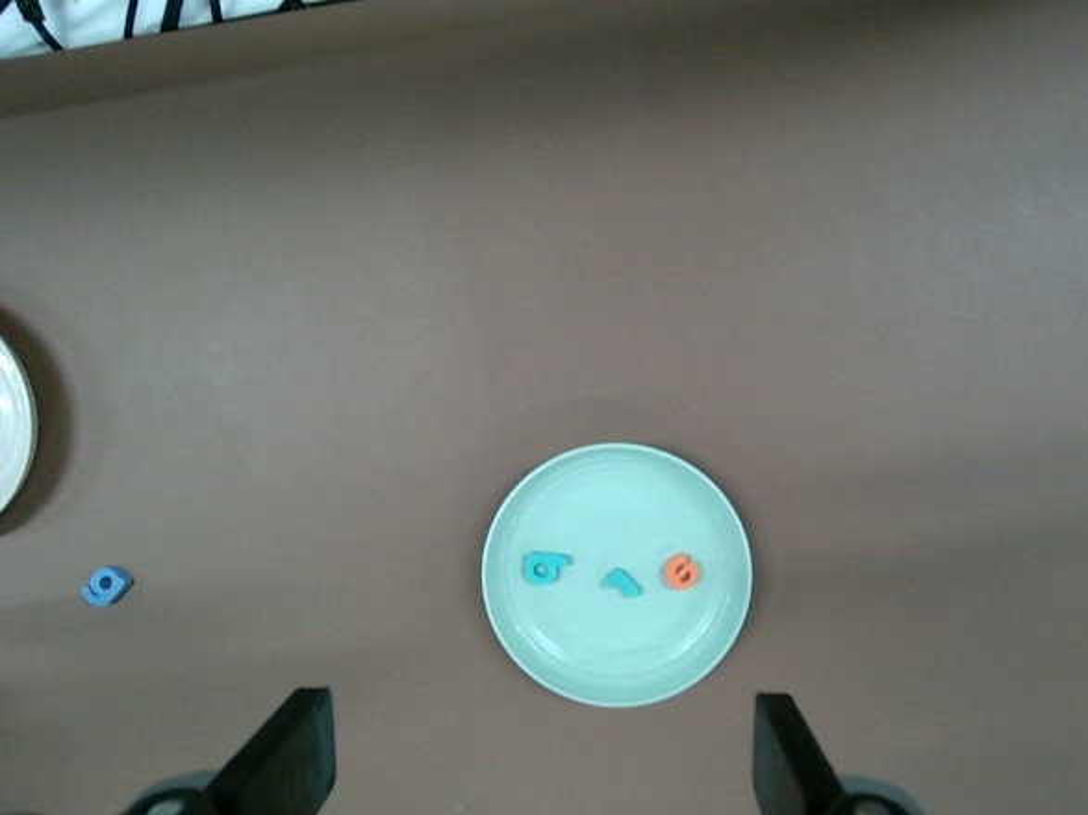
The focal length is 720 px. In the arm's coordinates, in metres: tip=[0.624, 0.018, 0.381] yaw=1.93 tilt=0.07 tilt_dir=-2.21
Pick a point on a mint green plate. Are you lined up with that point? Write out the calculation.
Mint green plate: at (616, 508)
Spot straight below the gripper: (599, 498)
Gap right in the picture ≈ 0.013 m
Gap up in the picture ≈ -0.008 m
Picture right, in the arm's axes = (cos(yaw), sin(yaw)) = (cos(1.93), sin(1.93)) = (-0.352, 0.936)
Picture up, in the arm's axes = (-sin(yaw), cos(yaw)) = (-0.936, -0.352)
Move = gap right × picture right + gap up × picture up = 0.013 × (-0.352, 0.936) + (-0.008) × (-0.936, -0.352) = (0.003, 0.015) m
Goal = tip + move = (0.624, 0.018) + (0.003, 0.015) = (0.627, 0.033) m
Length of the move = √(0.003² + 0.015²) = 0.015 m
Lined up (within 0.02 m)? 0.015 < 0.02, so yes
